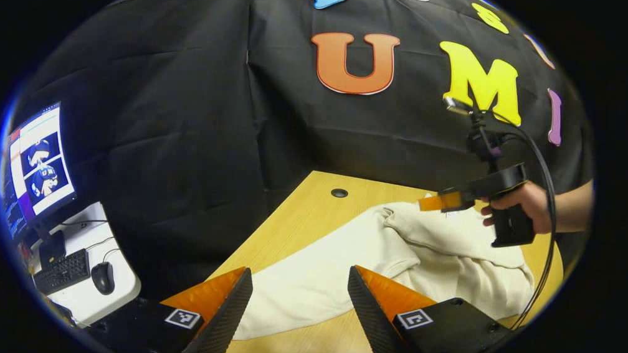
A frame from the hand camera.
Checking: how far is the point at (x=137, y=149) from the point at (x=260, y=152)? Give it in centimeters. No need to be exact. Digits only. 49
Please tell me the depth of the point at (x=323, y=205) as seen from the camera. Give it in centimeters. No need to be exact. Digits only. 53
Please determine how far apart the point at (x=279, y=95) and the point at (x=275, y=162) are. Give it in centimeters. No need to be exact. Digits only. 31
Say the depth of the point at (x=260, y=152). Give it in centimeters. No need to be exact. Digits only. 80
